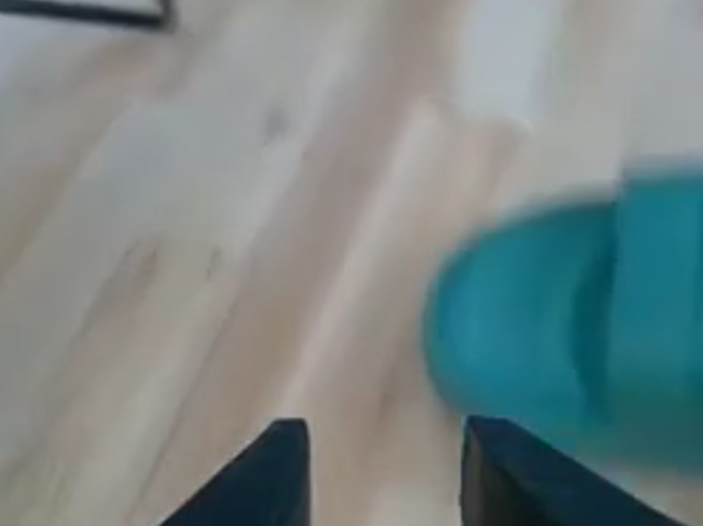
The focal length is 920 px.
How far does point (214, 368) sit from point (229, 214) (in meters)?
0.074

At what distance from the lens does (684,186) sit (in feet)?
0.985

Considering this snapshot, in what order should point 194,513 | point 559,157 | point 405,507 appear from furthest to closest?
point 559,157 → point 405,507 → point 194,513

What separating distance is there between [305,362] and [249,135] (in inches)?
4.81

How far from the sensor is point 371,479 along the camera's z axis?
0.997ft

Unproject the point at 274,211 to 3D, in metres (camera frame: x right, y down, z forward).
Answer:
(-0.032, -0.021, 0.380)

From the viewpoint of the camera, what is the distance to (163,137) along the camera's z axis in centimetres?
41.1

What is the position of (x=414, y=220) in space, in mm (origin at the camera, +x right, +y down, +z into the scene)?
(24, -17, 370)

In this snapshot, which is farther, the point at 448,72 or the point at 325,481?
the point at 448,72

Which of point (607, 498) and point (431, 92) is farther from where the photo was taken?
point (431, 92)

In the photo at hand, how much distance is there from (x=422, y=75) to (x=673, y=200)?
0.513 feet

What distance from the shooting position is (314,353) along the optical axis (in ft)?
1.102

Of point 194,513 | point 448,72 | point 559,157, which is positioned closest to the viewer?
point 194,513

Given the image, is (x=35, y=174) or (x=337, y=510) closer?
(x=337, y=510)

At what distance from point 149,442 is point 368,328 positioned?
8.9 centimetres

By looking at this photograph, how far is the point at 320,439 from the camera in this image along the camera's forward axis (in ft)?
1.031

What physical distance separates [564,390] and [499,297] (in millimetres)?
40

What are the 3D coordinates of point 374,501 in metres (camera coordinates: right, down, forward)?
(0.007, 0.078, 0.299)

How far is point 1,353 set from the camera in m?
0.347

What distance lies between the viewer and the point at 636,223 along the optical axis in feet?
0.965

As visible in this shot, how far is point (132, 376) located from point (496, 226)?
14.3 cm

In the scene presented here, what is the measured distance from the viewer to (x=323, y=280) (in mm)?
356

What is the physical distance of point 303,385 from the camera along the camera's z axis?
1.075 feet
